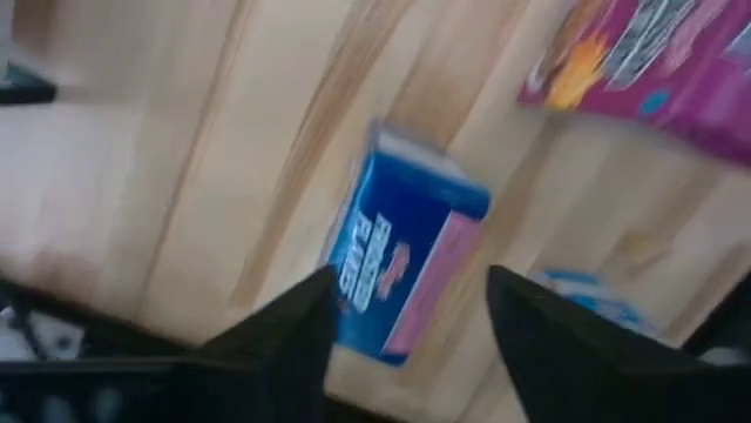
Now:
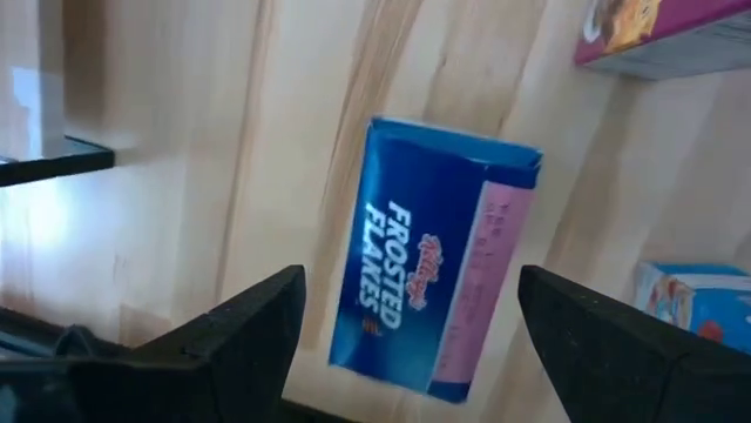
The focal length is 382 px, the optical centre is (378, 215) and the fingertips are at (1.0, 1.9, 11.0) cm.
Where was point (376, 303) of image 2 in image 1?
[351, 289]
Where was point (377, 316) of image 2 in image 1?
[350, 299]
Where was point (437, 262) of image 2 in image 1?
[404, 265]
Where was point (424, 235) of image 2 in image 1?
[398, 244]
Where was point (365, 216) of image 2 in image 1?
[355, 220]
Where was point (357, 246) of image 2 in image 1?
[345, 242]
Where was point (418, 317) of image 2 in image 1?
[381, 304]
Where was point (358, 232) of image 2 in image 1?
[347, 231]
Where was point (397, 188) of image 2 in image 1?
[384, 205]
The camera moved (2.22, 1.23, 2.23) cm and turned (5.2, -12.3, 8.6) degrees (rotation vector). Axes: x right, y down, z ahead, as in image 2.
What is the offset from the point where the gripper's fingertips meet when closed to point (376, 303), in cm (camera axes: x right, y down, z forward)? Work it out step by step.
Same point in image 1: (351, 289)
Lens distortion: small
With the camera's turn undone = (351, 289) rotated by (-5.2, 12.3, -8.6) degrees = (448, 324)
Parallax in x = 448 - 376 = 72 px
Pixels from centre = 448 - 378 = 70 px
Depth = (focal length * move right - pixels from centre * move ahead) / parallax = (382 * 2.22 - 70 * 2.23) / 72 = (848.04 - 156.1) / 72 = 691.94 / 72 = 9.6 cm
Right of the camera = (x - centre x) * depth / focal length = (376 - 378) * 9.6 / 382 = -0.1 cm
Down from the camera = (y - centre y) * depth / focal length = (303 - 215) * 9.6 / 382 = 2.2 cm
Offset = (right, down, depth) - fingertips = (-0.1, 2.2, 9.6) - (1.0, 1.9, 11.0) = (-1.1, 0.3, -1.4) cm
Between the fingers? yes
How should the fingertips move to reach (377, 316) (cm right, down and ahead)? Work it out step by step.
Same point in image 1: (350, 299)
Lens distortion: small
With the camera's turn undone = (350, 299) rotated by (-5.2, 12.3, -8.6) degrees = (449, 334)
Parallax in x = 449 - 377 = 72 px
Pixels from centre = 449 - 378 = 71 px
Depth = (focal length * move right - pixels from centre * move ahead) / parallax = (382 * 2.22 - 71 * 2.23) / 72 = (848.04 - 158.33) / 72 = 689.71 / 72 = 9.6 cm
Right of the camera = (x - centre x) * depth / focal length = (377 - 378) * 9.6 / 382 = 0.0 cm
Down from the camera = (y - centre y) * depth / focal length = (316 - 215) * 9.6 / 382 = 2.5 cm
Offset = (right, down, depth) - fingertips = (0.0, 2.5, 9.6) - (1.0, 1.9, 11.0) = (-1.0, 0.6, -1.4) cm
Between the fingers? yes
